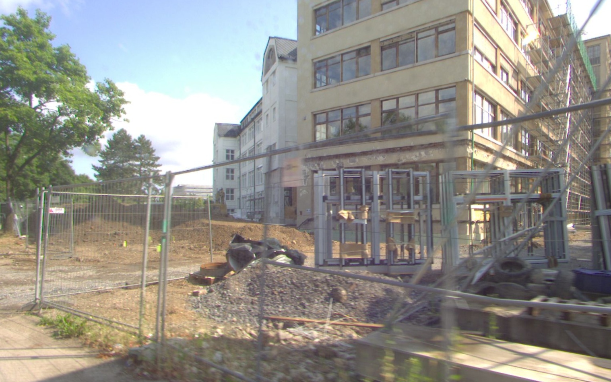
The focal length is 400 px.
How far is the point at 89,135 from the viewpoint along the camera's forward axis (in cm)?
2216

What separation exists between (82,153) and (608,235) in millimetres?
22285

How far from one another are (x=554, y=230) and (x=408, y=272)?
3.48 metres

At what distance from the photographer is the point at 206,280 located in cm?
891

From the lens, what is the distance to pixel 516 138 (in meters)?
30.9

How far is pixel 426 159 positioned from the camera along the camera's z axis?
2345cm

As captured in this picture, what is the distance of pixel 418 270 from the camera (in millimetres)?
9085

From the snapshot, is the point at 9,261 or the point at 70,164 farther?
the point at 70,164

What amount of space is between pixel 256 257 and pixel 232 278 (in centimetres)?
79

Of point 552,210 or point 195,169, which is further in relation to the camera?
point 552,210

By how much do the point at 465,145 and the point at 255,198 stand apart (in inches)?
1939

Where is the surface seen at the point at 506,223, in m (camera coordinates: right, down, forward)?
(5.01, 0.78, 9.51)

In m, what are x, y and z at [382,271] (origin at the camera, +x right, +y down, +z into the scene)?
(1.74, 1.74, 8.76)

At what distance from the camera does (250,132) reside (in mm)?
73279

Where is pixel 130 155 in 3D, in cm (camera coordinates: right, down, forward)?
(-3379, -659, 7969)

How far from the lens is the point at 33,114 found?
943 inches

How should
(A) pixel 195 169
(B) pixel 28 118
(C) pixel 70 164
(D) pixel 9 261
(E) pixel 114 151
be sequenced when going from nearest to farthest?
(A) pixel 195 169
(D) pixel 9 261
(B) pixel 28 118
(C) pixel 70 164
(E) pixel 114 151

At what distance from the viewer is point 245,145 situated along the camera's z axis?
255ft

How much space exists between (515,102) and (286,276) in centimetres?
511

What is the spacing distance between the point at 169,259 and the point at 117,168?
7321 centimetres

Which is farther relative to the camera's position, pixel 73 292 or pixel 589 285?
pixel 73 292

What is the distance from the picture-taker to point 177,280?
9.04 metres

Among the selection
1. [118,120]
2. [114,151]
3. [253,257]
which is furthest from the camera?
[114,151]
